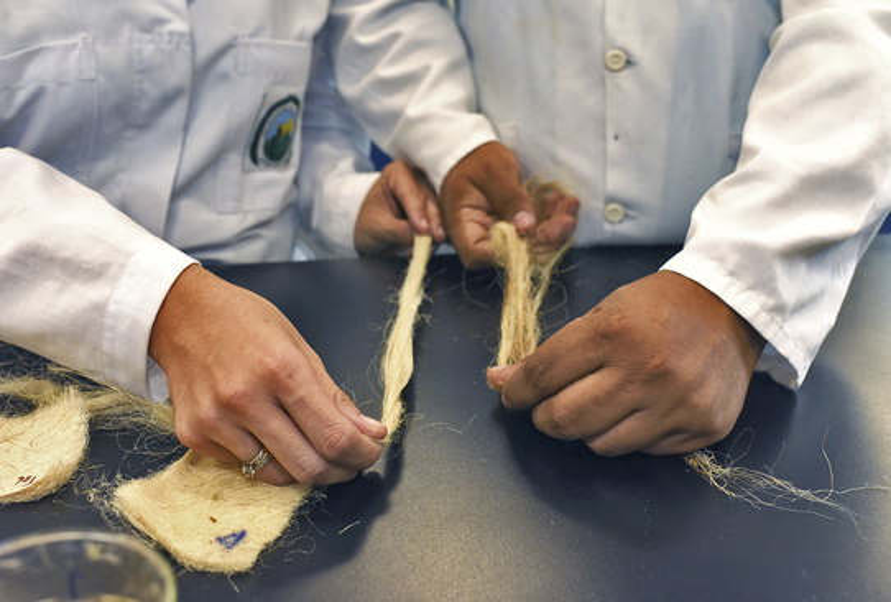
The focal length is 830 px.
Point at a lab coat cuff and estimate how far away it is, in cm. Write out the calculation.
Pixel: (142, 316)
Opposite edges: (129, 390), (155, 239)
Apparent size = √((155 - 129)² + (390 - 239)²) = 153 px
Real size ≈ 9.0 cm
Distance = focal length · real size / apparent size = 830 · 9.0 / 153 = 48.8 cm
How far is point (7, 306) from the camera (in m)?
0.497
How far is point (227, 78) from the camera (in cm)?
69.0
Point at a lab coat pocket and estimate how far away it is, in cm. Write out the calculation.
Pixel: (263, 125)
Opposite edges: (247, 211), (276, 41)
Apparent size = √((276 - 247)² + (211 - 41)²) = 172 px
Real size ≈ 15.2 cm
Distance = focal length · real size / apparent size = 830 · 15.2 / 172 = 73.3 cm
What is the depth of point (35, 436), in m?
0.481
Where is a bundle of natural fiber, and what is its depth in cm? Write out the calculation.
Pixel: (403, 339)
Opposite edges: (385, 443), (421, 236)
Apparent size = √((421 - 385)² + (443 - 236)²) = 210 px
Real size ≈ 14.1 cm
Distance = focal length · real size / apparent size = 830 · 14.1 / 210 = 55.7 cm
